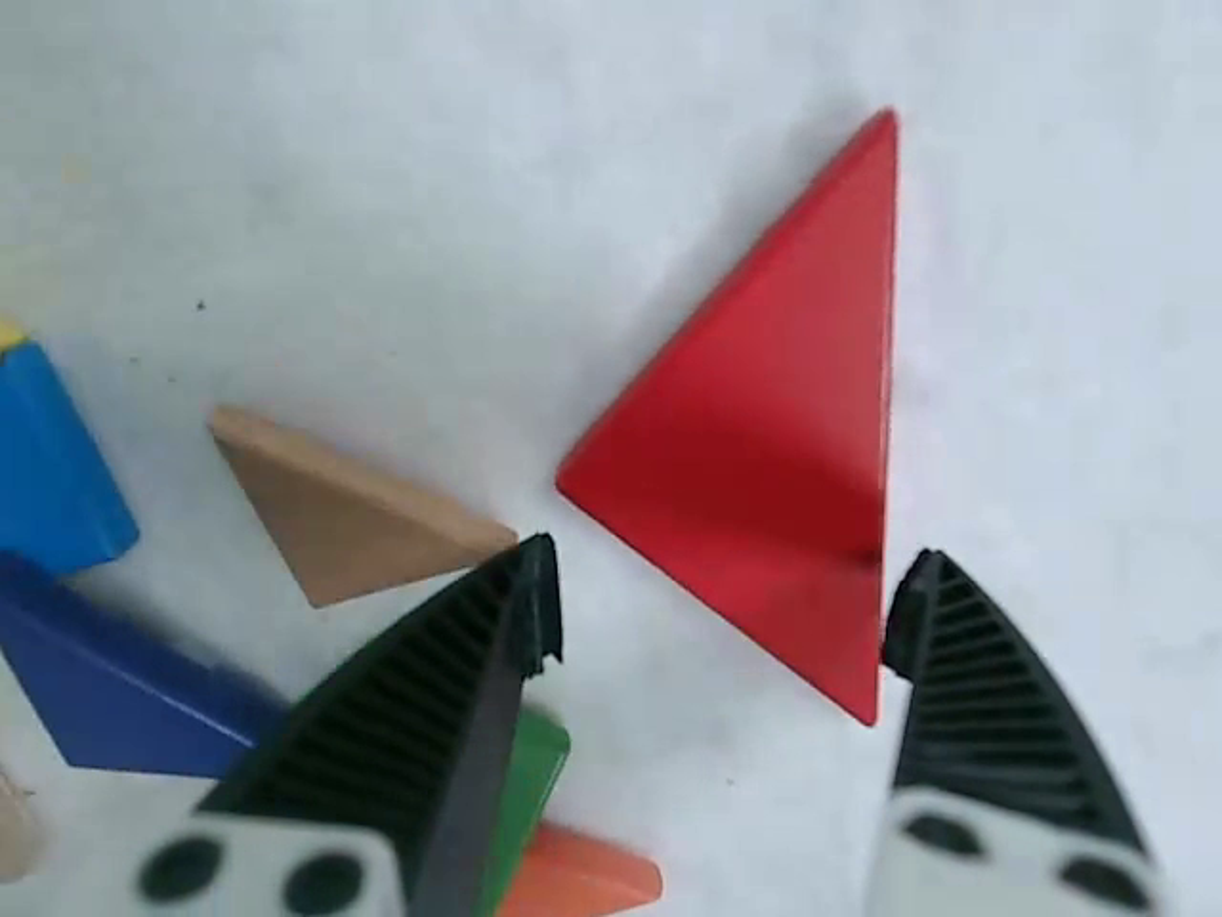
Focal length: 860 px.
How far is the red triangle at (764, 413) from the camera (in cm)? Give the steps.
True span ≈ 4.1 cm
Edges: (608, 408), (889, 418)
Apparent span = √((889 − 608)² + (418 − 408)²) = 281 px
Distance from the camera = focal length × true span ÷ apparent span = 860 × 4.1 ÷ 281 = 12.5 cm
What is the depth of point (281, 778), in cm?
8.3
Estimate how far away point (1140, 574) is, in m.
0.135
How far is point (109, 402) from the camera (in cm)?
13.5
